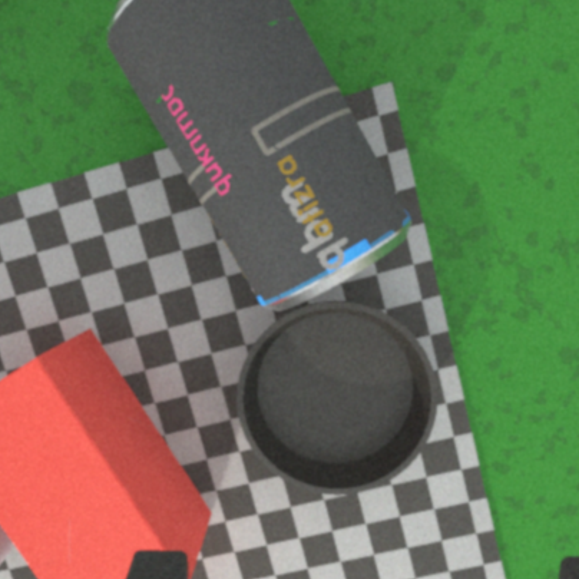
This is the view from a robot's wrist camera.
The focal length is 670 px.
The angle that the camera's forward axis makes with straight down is 7°.
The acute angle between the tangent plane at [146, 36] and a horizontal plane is 30°.
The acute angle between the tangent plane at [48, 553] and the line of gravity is 90°.
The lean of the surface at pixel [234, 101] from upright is 87°.
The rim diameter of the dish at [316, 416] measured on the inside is 79 mm.
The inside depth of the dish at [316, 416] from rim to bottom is 19 mm.
